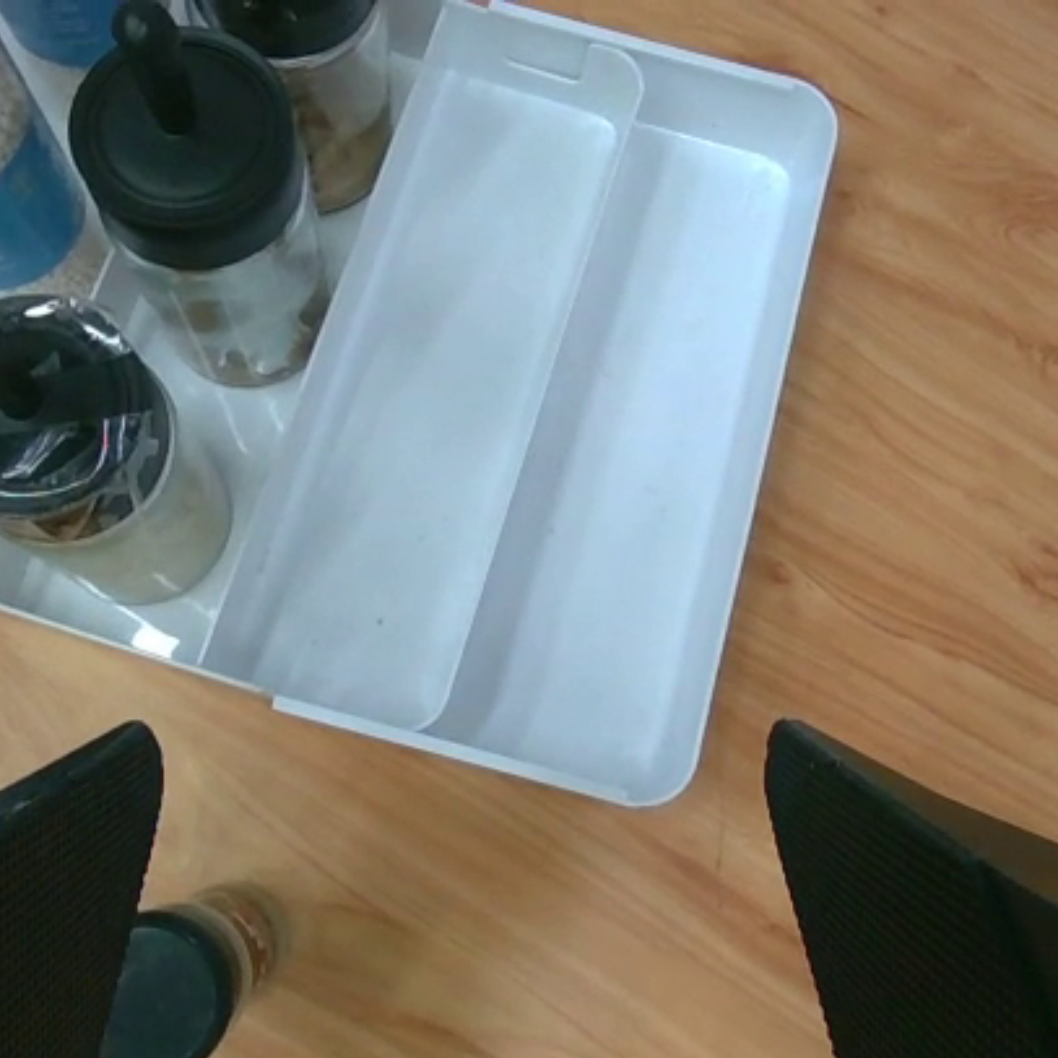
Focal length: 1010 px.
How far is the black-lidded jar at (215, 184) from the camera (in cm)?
28.6
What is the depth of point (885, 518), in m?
0.382
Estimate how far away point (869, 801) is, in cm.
11.5
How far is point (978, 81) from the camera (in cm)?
41.7
